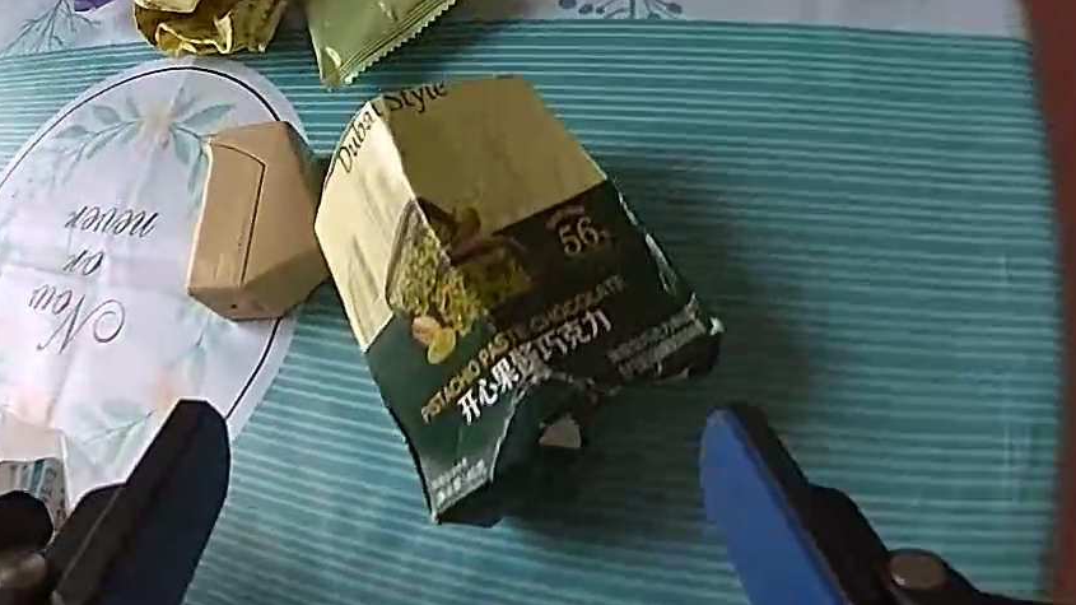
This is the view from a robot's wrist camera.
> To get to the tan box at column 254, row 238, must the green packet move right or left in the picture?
left
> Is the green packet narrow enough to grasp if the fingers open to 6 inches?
yep
